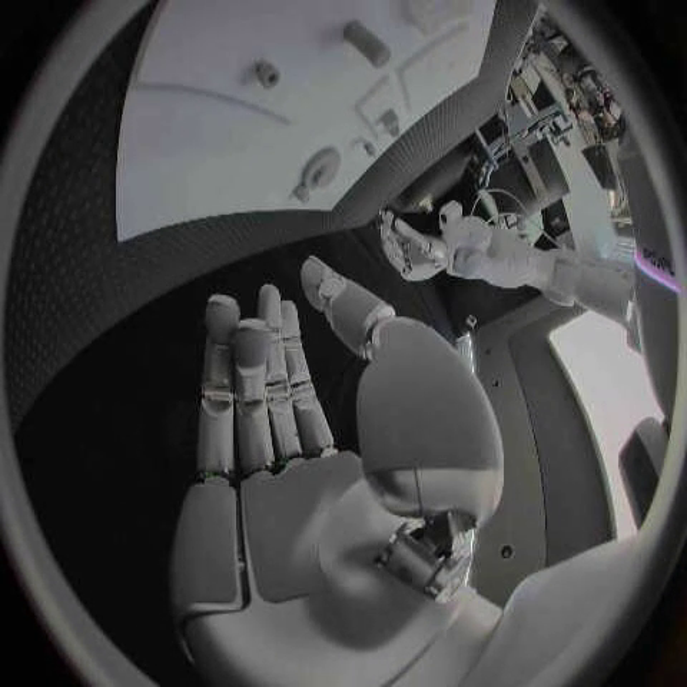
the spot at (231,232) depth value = 9.0in
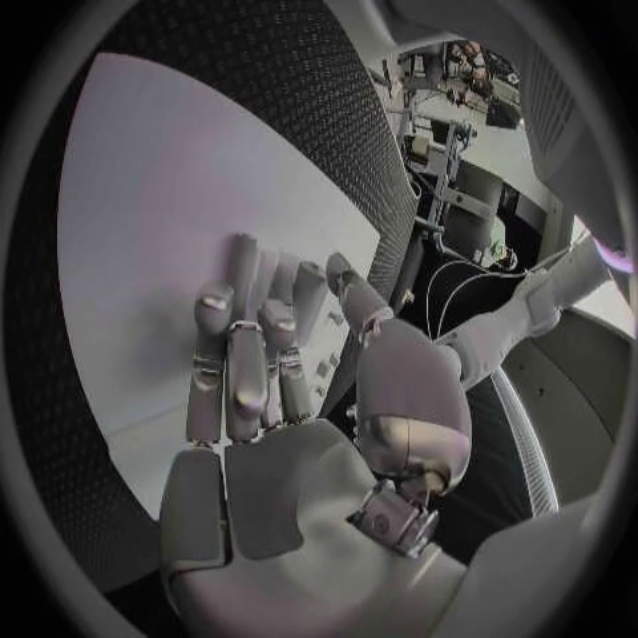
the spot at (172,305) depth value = 3.5in
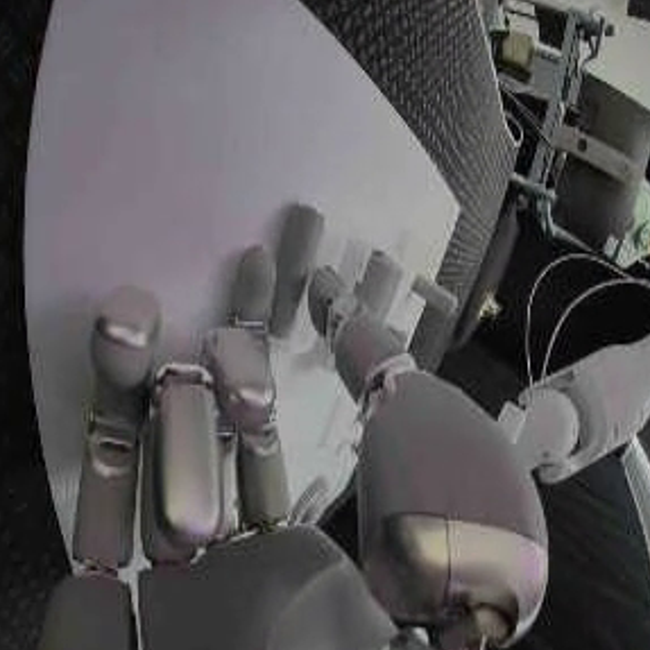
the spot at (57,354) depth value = 2.9in
